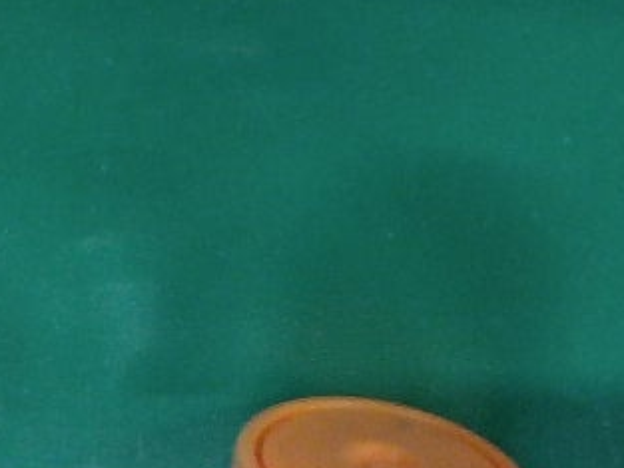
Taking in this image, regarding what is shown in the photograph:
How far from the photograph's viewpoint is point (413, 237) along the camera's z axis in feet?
0.496

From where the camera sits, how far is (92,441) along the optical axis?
16.1 centimetres

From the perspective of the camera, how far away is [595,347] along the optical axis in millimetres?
156

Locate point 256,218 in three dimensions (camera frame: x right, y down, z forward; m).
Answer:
(-0.009, -0.003, 0.150)

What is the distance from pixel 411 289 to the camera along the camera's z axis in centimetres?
15.4

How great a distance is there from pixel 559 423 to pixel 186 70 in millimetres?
87

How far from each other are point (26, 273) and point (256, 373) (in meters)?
0.041

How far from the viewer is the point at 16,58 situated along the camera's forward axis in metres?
0.143

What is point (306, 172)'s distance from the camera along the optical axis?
0.148 metres

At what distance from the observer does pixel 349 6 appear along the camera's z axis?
0.141 meters

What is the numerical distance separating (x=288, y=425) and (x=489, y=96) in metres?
0.062

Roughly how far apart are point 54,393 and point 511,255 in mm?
80

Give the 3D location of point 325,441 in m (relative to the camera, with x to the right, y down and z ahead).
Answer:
(0.002, 0.033, 0.150)

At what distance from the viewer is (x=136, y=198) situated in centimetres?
14.9

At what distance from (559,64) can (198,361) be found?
0.252 feet

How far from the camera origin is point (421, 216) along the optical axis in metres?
0.150

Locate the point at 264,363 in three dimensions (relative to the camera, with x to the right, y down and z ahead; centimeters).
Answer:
(-0.8, 2.2, 15.8)
